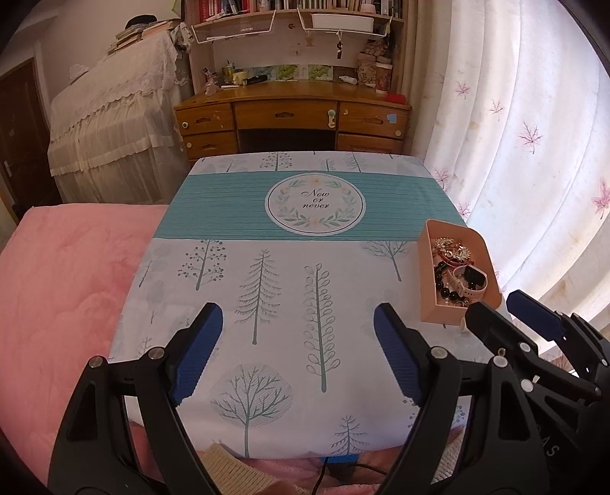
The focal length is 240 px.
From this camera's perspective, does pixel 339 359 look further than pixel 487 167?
No

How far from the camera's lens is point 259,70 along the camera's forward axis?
4.109ft

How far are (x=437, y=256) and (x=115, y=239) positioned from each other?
87.7 centimetres

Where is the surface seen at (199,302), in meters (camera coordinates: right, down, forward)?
(-0.149, 0.096, 0.319)

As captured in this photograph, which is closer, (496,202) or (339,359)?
(339,359)

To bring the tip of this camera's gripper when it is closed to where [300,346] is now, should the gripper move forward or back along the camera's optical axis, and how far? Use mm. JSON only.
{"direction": "forward", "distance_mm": 146}

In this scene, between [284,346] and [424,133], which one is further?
[424,133]

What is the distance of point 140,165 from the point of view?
1.119 m

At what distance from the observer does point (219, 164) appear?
60.0 centimetres

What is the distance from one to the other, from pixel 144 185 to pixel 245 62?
1.050 meters

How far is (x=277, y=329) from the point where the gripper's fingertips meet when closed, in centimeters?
18.6

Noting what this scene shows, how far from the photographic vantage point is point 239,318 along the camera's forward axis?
0.996ft

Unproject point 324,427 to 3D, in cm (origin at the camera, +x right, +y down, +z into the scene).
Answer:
(3.0, 21.5, 20.1)

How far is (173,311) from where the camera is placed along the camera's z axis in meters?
0.307

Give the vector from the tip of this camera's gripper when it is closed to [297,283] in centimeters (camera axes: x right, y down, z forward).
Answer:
(-0.2, 3.2, 21.2)

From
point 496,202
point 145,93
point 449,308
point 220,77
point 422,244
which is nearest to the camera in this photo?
point 449,308

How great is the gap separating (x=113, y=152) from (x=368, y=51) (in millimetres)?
1686

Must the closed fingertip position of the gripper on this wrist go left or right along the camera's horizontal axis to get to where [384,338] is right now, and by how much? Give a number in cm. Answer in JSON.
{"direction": "right", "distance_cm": 4.0}

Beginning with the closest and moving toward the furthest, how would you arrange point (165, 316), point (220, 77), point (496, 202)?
point (165, 316)
point (496, 202)
point (220, 77)

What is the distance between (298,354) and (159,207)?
2.256ft

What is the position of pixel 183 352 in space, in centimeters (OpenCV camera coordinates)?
(-4.2, 4.2, 7.1)

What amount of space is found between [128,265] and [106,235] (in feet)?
0.737

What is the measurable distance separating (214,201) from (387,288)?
388 millimetres

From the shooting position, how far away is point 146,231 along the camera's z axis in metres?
0.613

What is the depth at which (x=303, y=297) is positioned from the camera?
12.83 inches

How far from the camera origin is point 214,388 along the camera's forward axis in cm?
23.3

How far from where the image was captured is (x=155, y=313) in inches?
11.89
